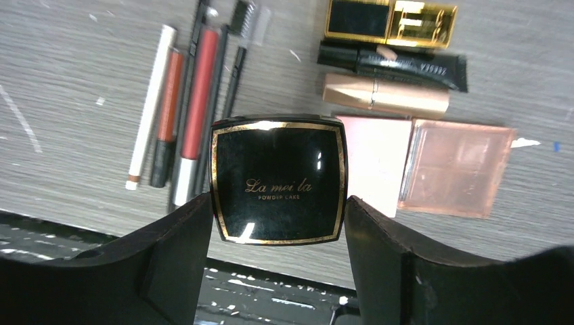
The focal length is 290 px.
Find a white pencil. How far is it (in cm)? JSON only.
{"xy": [168, 32], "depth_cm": 19.9}
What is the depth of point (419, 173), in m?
0.21
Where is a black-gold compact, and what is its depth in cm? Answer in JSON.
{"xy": [277, 152], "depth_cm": 13.6}
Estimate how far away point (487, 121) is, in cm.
20.4
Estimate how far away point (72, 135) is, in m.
0.23
